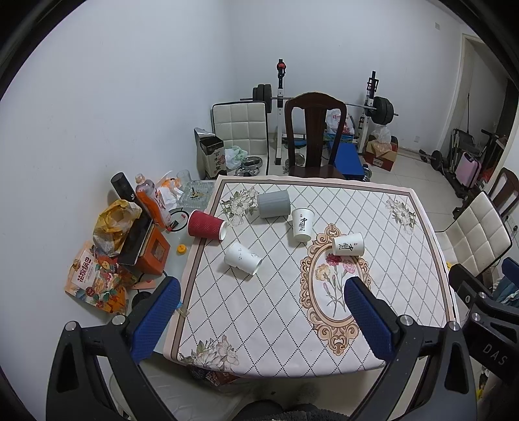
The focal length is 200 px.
**If the red ribbed cup at pixel (204,225) and the ornate medallion at pixel (325,272) were both pushed leftward across the camera's view, which of the red ribbed cup at pixel (204,225) or the ornate medallion at pixel (325,272) would be in the lead?**
the red ribbed cup

**If the image were flipped vertically, which would be further left, the white paper cup at pixel (238,256) or the ornate medallion at pixel (325,272)?**
the white paper cup

